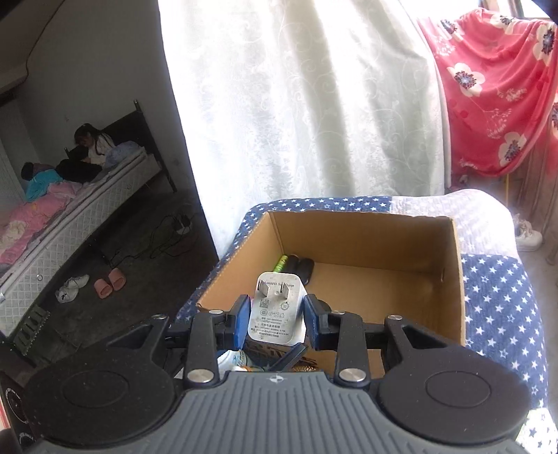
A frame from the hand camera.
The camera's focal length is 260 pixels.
<question>Estimate the camera's range to the open cardboard box at (453,279). Use cm. Number only.</question>
<answer>25.7</answer>
<question>How far back from the lens is the white plug charger at (276,312) in cm? Number only.</question>
<answer>12.8</answer>
<question>I'd like the distance from the camera to the bed at (70,209). Use cm. Number only.</question>
<answer>138.8</answer>
<question>Camera-to-blue star-print cloth at (495,314) range in cm? Number only.</question>
<answer>26.6</answer>
<question>The green battery at (280,264) is less than 70 cm from camera, true?</question>
<answer>yes</answer>
<question>distance from the blue star-print cloth at (495,314) to the bed at (70,209) in cm? Number only.</question>
<answer>211.5</answer>
<question>From the camera's point of view, is the point at (434,404) or the point at (210,362) farther away?</question>
<answer>point at (210,362)</answer>
